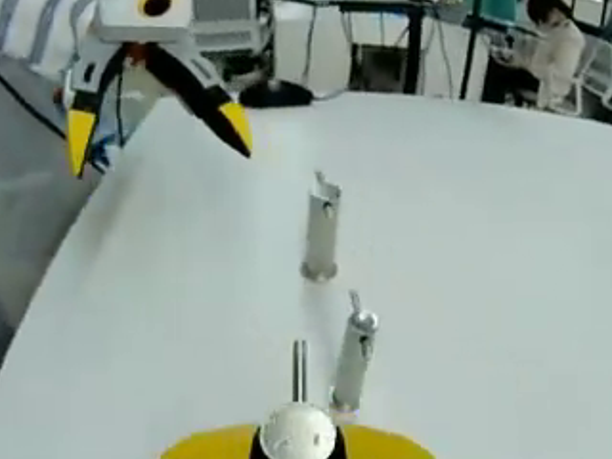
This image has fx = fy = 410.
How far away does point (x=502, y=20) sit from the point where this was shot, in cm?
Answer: about 155.5 cm
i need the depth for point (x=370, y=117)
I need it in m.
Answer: about 0.557 m
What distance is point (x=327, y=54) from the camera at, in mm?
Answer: about 1924 mm
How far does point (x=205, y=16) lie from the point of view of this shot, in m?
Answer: about 2.396 m
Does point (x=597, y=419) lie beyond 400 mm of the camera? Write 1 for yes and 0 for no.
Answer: 0
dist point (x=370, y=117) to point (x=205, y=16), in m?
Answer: about 2.362 m
